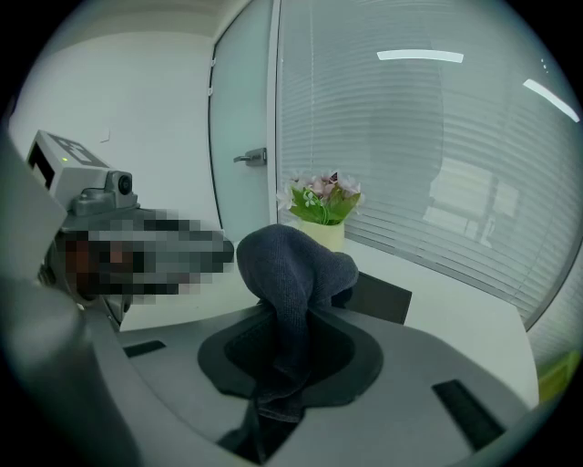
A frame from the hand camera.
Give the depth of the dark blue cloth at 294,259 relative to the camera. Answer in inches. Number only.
4.0
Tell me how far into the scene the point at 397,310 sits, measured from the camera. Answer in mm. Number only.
93
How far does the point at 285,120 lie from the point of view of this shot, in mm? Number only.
436
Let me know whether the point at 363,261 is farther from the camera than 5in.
yes
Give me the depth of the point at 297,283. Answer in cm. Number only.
9.3
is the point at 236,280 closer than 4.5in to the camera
no
